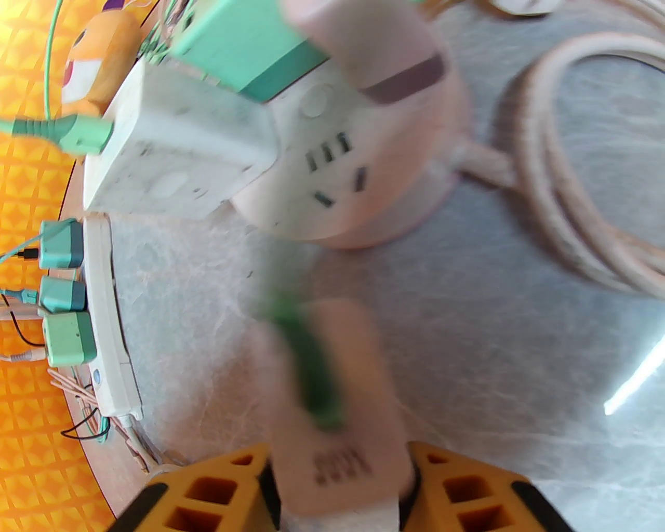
Operator: If the picture loses rows of pixels from its bottom, does the power strip near (114,383) outlast the green plug near (75,133)?
Robot: No
Operator: Which way should the plush toy near (102,54) slide to get farther from the centre of the photo, left or right?
Robot: Left
